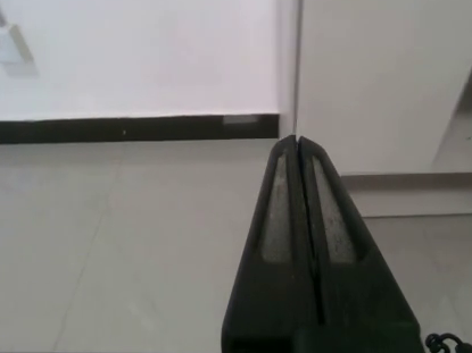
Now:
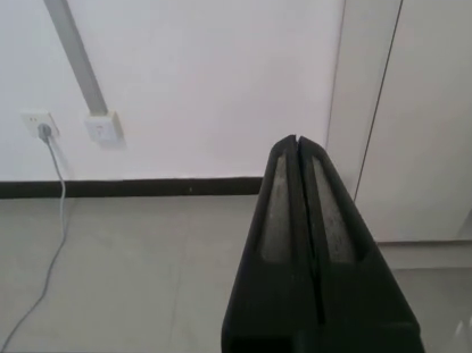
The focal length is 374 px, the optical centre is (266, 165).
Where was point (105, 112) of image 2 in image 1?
[1, 23]
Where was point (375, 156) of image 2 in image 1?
[310, 27]
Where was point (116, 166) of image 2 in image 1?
[30, 101]
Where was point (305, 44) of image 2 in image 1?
out of view
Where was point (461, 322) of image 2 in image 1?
[442, 279]
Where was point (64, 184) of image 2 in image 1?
out of view
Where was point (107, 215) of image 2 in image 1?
[21, 162]
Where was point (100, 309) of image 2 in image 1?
out of view
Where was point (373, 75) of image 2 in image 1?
out of view
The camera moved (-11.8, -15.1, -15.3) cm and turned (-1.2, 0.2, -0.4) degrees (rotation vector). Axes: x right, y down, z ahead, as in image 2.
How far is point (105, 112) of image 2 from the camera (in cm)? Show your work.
In image 1: (1, 23)
Lens distortion: small
Without the rotation = (1, 23) rotated by (1.2, -0.2, 0.4) degrees = (-2, 12)
Parallax in x = -2 - 105 = -107 px
Pixels from centre = -2 - 266 = -268 px
Depth = (focal length * move right - pixels from centre * move ahead) / parallax = (374 * (-11.8) - (-268) * (-15.3)) / (-107) = (-4413.2 - 4100.4) / (-107) = -8513.6 / (-107) = 79.6 cm
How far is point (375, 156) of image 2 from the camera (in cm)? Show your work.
In image 1: (310, 27)
Lens distortion: small
Without the rotation = (310, 27) rotated by (1.2, -0.2, 0.4) degrees = (310, 18)
Parallax in y = 18 - 156 = -138 px
Pixels from centre = 18 - 165 = -147 px
Depth = (focal length * move down - pixels from centre * move ahead) / parallax = (374 * (-15.1) - (-147) * (-15.3)) / (-138) = (-5647.4 - 2249.1) / (-138) = -7896.5 / (-138) = 57.2 cm
